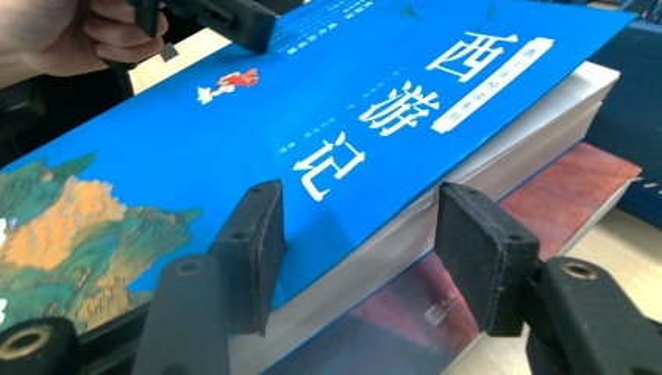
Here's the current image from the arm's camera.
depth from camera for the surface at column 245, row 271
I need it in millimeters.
Somewhere near 68 mm.

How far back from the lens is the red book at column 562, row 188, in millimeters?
I'd estimate 129 mm.

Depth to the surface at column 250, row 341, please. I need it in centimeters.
About 8.6 cm from the camera.

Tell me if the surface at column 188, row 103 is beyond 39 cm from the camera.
No

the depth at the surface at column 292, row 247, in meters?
Approximately 0.100 m.

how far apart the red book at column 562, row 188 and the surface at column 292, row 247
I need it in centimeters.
About 10.6 cm, straight-line.

